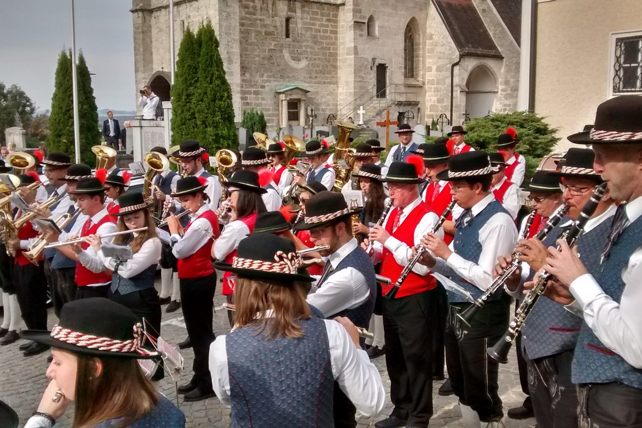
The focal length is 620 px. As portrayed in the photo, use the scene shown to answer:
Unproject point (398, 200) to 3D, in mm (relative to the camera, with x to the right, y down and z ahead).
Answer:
(670, -113, 5328)

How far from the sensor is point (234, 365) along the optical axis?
2.76m

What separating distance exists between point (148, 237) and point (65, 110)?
808 inches

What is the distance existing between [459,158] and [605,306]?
2104mm

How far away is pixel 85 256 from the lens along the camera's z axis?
578cm

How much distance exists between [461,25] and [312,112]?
11412 mm

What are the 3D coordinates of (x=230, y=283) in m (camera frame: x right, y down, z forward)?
(-0.81, 0.63, 5.56)

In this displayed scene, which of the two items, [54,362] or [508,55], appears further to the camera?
[508,55]

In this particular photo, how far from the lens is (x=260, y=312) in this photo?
2.92 m

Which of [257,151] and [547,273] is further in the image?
[257,151]

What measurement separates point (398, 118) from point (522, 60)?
79.1ft

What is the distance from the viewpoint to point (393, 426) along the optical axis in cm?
516

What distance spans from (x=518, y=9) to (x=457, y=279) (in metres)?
39.6

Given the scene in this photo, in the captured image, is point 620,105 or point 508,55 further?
point 508,55

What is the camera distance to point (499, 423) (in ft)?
15.6

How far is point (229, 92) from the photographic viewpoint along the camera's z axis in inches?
869

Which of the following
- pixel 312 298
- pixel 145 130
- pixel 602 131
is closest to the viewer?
pixel 602 131

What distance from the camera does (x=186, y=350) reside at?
24.3 ft

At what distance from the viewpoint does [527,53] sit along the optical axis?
522 inches

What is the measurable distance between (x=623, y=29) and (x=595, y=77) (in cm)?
103

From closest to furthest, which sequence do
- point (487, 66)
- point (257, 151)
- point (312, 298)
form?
point (312, 298)
point (257, 151)
point (487, 66)

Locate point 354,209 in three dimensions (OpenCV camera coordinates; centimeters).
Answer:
(25, -3, 462)

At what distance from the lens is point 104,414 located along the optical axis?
7.45ft
